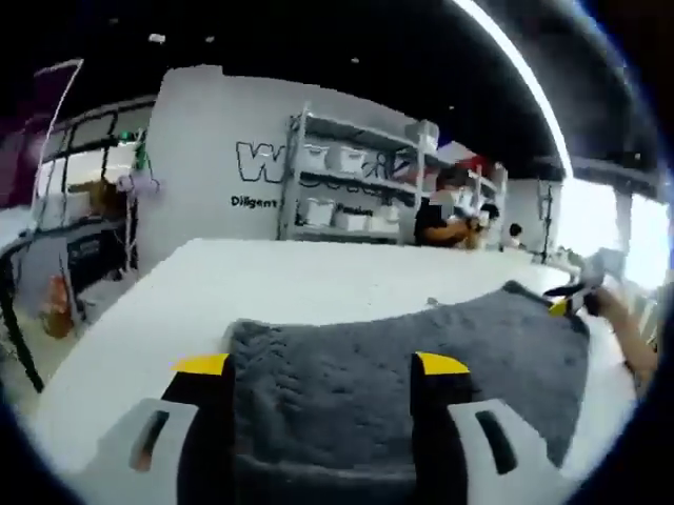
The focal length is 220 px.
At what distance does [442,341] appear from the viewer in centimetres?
24.4

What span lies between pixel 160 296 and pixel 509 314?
2.076ft

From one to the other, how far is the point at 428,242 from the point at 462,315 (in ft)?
4.027

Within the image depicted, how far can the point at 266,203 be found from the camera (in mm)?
2451

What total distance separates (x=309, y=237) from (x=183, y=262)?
6.975ft

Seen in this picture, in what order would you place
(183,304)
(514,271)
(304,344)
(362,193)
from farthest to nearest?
(362,193)
(514,271)
(183,304)
(304,344)

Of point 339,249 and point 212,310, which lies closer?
point 212,310

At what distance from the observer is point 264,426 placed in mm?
112

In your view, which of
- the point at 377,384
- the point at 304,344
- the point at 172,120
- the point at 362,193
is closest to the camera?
the point at 377,384

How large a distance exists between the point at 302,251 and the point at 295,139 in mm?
2080

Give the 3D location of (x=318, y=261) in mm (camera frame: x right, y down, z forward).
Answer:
(-29, 20, 623)

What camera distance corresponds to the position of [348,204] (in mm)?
2867

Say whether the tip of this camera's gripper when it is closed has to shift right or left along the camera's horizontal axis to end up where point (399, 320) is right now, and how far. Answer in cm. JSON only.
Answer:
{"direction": "right", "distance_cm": 10.7}

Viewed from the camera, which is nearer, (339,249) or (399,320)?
(399,320)

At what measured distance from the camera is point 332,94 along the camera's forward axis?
7.811 feet

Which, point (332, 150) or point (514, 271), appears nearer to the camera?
point (514, 271)

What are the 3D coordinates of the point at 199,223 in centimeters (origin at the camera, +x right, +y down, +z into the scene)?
(-142.4, -33.9, 213.6)

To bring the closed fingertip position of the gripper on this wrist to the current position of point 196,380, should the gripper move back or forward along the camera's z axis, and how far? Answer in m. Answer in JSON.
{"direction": "back", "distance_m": 0.052}

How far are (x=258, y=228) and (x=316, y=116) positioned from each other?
1.399 m

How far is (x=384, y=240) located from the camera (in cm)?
278.0

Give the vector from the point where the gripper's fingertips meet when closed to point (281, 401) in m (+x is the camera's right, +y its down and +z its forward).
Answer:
(-0.033, 0.060, 0.014)

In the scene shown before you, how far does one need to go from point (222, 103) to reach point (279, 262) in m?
2.429

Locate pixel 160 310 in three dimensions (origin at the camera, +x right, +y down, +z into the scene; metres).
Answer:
(-0.233, 0.079, 0.236)

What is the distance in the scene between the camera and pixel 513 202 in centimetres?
445.7

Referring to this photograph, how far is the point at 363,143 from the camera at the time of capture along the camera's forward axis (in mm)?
2636

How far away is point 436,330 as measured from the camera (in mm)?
273

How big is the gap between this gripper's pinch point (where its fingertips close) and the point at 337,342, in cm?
12.0
